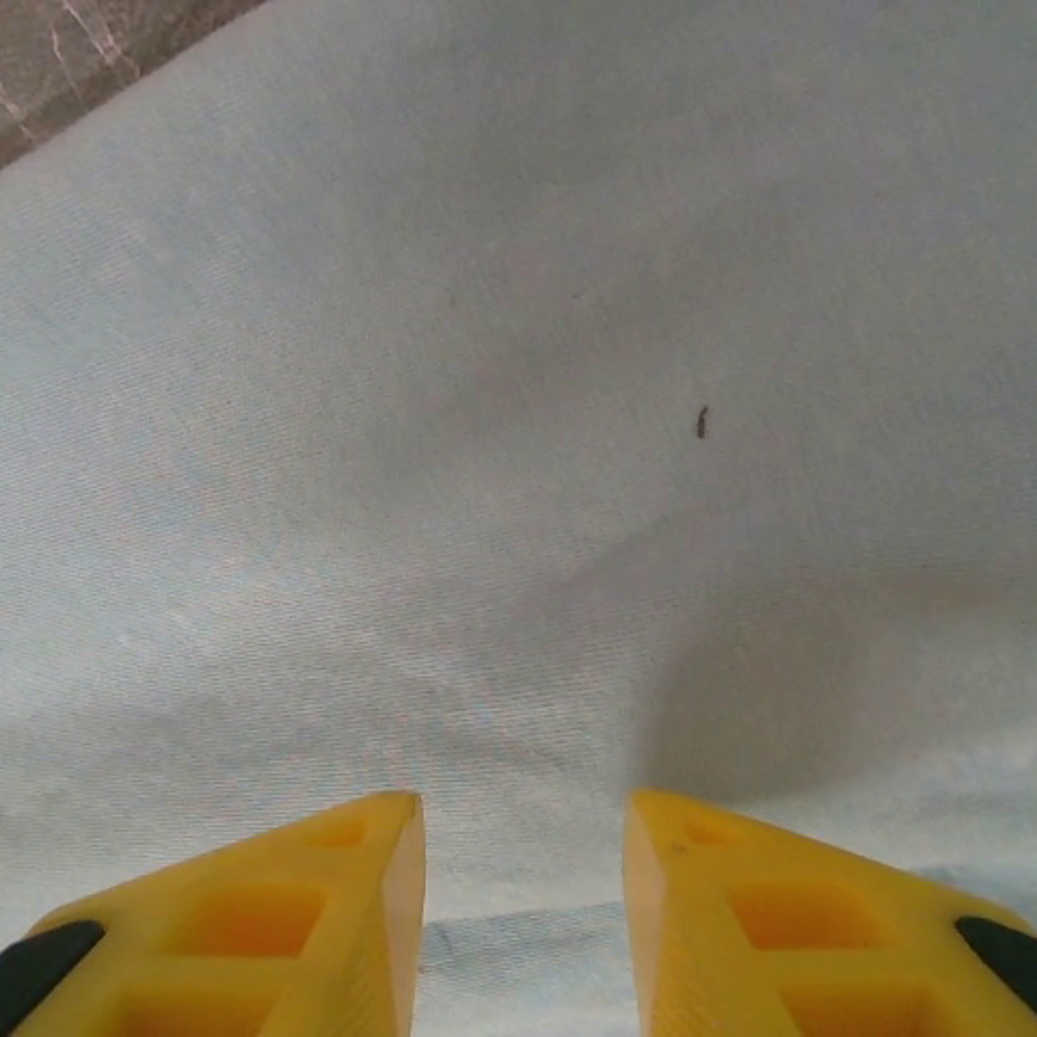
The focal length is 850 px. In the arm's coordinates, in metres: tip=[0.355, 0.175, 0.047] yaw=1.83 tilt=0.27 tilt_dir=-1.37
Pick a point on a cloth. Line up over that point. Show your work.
Cloth: pixel (275, 480)
Where the gripper would land: (578, 678)
Offset right in the image ≈ -0.043 m
Offset up in the image ≈ 0.027 m
Image right, in the arm's axes = (cos(yaw), sin(yaw)) = (cos(1.83), sin(1.83)) = (-0.256, 0.967)
Image up, in the arm's axes = (-sin(yaw), cos(yaw)) = (-0.967, -0.256)
Move = offset right × image right + offset up × image up = -0.043 × (-0.256, 0.967) + 0.027 × (-0.967, -0.256) = (-0.015, -0.048) m
Goal = tip + move = (0.355, 0.175) + (-0.015, -0.048) = (0.340, 0.127) m
Length of the move = √((-0.015)² + (-0.048)²) = 0.050 m
Lined up to begin with (within 0.02 m)? 0.050 ≥ 0.02, so no
